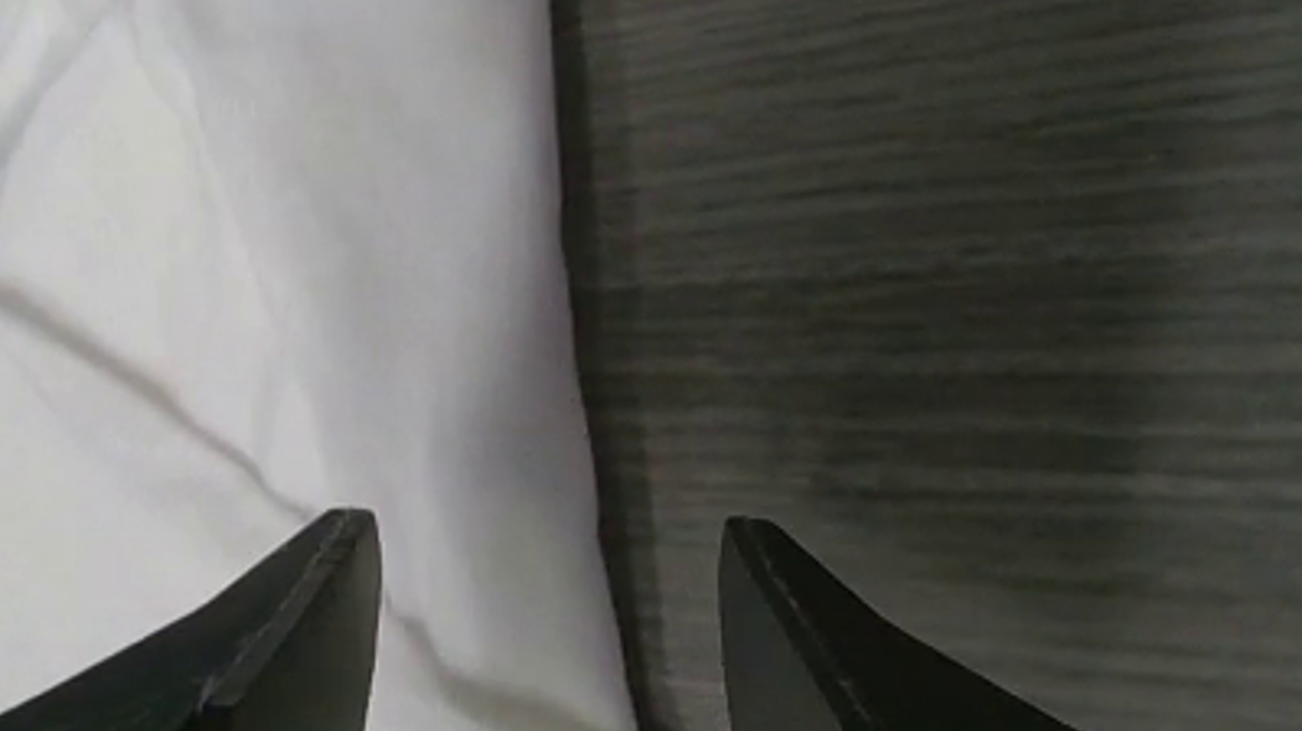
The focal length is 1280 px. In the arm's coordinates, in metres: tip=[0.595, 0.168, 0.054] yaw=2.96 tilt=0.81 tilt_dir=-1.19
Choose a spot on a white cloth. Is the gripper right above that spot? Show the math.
White cloth: pixel (151, 259)
Where the gripper would land: (633, 482)
Gap right in the image ≈ -0.073 m
Gap up in the image ≈ 0.026 m
Image right, in the arm's axes = (cos(yaw), sin(yaw)) = (cos(2.96), sin(2.96)) = (-0.984, 0.181)
Image up, in the arm's axes = (-sin(yaw), cos(yaw)) = (-0.181, -0.984)
Move = gap right × image right + gap up × image up = -0.073 × (-0.984, 0.181) + 0.026 × (-0.181, -0.984) = (0.067, -0.039) m
New position = tip + move = (0.595, 0.168) + (0.067, -0.039) = (0.662, 0.129) m
Distance to move = √(0.067² + (-0.039)²) = 0.078 m
Lined up (within 0.02 m)? 0.078 ≥ 0.02, so no
